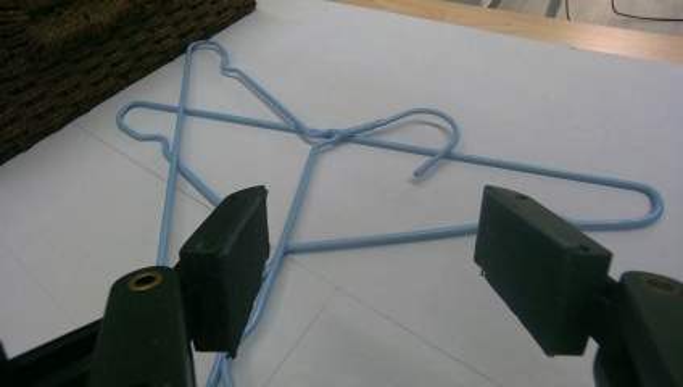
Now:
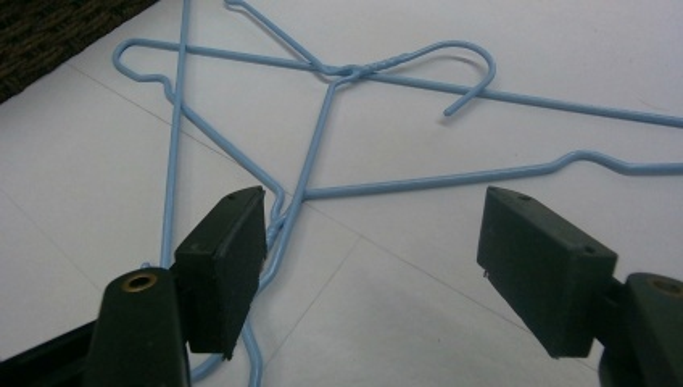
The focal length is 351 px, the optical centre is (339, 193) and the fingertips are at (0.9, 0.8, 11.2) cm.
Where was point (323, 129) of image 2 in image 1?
[306, 187]
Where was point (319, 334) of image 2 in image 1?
[296, 382]
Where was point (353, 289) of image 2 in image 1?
[329, 338]
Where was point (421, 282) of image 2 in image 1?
[391, 332]
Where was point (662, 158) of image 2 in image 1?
[604, 216]
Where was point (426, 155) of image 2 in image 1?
[398, 212]
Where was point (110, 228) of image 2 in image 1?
[104, 279]
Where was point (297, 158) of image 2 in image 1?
[281, 214]
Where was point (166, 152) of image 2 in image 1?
[161, 207]
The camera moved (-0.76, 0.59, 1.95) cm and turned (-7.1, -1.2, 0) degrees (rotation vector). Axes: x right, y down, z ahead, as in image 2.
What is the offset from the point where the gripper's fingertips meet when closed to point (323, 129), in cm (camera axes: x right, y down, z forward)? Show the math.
Match in image 1: (306, 187)
Lens distortion: small
Corrected for the turn = (306, 187) rotated by (7.1, 1.2, 0) degrees = (313, 143)
Parallax in y = 143 - 129 = 14 px
Pixels from centre = 143 - 193 = -50 px
Depth = (focal length × move down - pixels from centre × move ahead) / parallax = (351 × 0.59 - (-50) × 1.95) / 14 = (207.09 - (-97.5)) / 14 = 304.59 / 14 = 21.8 cm
Right of the camera = (x - centre x) × depth / focal length = (323 - 339) × 21.8 / 351 = -1.0 cm
Down from the camera = (y - centre y) × depth / focal length = (129 - 193) × 21.8 / 351 = -4.0 cm
From the fingertips = (right, down, depth) - fingertips = (-1.0, -4.0, 21.8) - (0.9, 0.8, 11.2) = (-1.9, -4.8, 10.6) cm
Between the fingers? no
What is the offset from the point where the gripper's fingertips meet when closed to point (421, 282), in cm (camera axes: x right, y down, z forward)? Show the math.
Match in image 1: (391, 332)
Lens distortion: small
Corrected for the turn = (391, 332) rotated by (7.1, 1.2, 0) degrees = (396, 284)
Parallax in x = 396 - 421 = -25 px
Pixels from centre = 396 - 339 = 57 px
Depth = (focal length × move right - pixels from centre × move ahead) / parallax = (351 × (-0.76) - 57 × 1.95) / (-25) = (-266.76 - 111.15) / (-25) = -377.91 / (-25) = 15.1 cm
Right of the camera = (x - centre x) × depth / focal length = (421 - 339) × 15.1 / 351 = 3.5 cm
Down from the camera = (y - centre y) × depth / focal length = (282 - 193) × 15.1 / 351 = 3.8 cm
From the fingertips = (right, down, depth) - fingertips = (3.5, 3.8, 15.1) - (0.9, 0.8, 11.2) = (2.6, 3.0, 3.9) cm
Between the fingers? no
